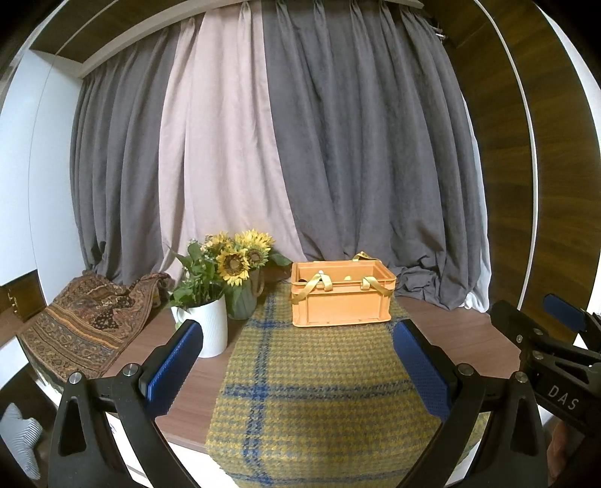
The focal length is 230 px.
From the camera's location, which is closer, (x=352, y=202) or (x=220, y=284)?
(x=220, y=284)

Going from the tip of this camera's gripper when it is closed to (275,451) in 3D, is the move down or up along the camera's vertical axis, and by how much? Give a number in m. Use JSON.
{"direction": "down", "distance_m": 0.274}

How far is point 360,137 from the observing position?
663 millimetres

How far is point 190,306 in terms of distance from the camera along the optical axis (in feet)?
1.495

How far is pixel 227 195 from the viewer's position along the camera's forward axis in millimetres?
735

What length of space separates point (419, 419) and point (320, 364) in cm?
25.3

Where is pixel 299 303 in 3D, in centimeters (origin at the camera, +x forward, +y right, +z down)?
(61.3, 0.4, 13.1)

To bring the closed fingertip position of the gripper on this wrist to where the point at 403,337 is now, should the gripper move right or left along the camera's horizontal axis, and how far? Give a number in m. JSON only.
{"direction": "right", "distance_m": 0.052}

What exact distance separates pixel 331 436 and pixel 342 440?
19 millimetres

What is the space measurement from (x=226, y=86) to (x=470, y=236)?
961 mm

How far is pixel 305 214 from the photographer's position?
0.764 m

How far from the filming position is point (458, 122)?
506mm

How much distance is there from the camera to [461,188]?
0.557 meters

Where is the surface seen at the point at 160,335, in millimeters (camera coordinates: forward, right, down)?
(575, -412, 244)

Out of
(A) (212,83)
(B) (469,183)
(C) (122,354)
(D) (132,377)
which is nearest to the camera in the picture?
(D) (132,377)

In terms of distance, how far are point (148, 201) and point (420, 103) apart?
106.0 cm

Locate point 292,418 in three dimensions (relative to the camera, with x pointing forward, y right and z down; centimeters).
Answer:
(33.2, -1.0, 28.9)

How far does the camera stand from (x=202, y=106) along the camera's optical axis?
625 millimetres

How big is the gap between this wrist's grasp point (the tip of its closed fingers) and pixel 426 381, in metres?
0.080

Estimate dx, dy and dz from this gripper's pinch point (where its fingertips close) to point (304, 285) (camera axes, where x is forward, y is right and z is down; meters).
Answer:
(0.458, 0.016, 0.045)

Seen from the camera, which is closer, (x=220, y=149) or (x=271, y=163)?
(x=220, y=149)

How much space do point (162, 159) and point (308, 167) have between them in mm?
523

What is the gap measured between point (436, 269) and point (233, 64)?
1062mm

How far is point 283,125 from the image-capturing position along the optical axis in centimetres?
68.5

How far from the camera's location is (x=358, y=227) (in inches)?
30.30

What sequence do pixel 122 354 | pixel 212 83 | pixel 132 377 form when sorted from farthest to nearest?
pixel 212 83, pixel 122 354, pixel 132 377

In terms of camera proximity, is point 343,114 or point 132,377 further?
point 343,114
